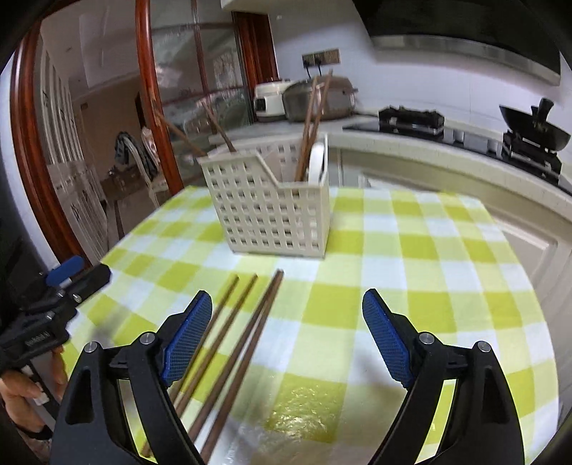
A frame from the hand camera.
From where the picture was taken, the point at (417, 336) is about 7.2 centimetres away.
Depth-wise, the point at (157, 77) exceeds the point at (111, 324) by 58.0 centimetres.
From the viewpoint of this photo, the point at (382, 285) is 23.9 centimetres away.
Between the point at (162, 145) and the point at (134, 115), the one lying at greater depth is the point at (134, 115).
